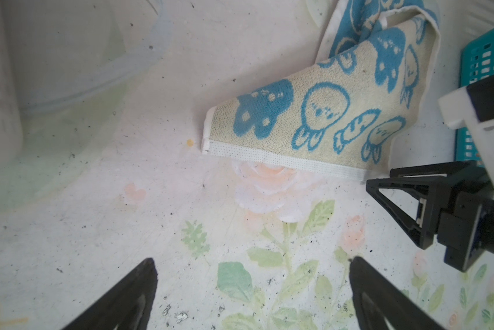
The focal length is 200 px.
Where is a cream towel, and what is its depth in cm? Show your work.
Position in the image: (330, 110)
Endpoints: (307, 169), (333, 12)
Size in pixels = √((333 − 307)² + (169 − 12)²) = 159 px
True size ≈ 17.1 cm
Distance from the camera = focal length × true size ÷ size in pixels = 200 × 17.1 ÷ 159 = 21.5 cm
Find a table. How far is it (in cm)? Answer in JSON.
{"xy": [133, 201], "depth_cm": 16.4}
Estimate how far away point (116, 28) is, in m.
0.15
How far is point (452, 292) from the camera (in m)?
0.35
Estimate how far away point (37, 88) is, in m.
0.14
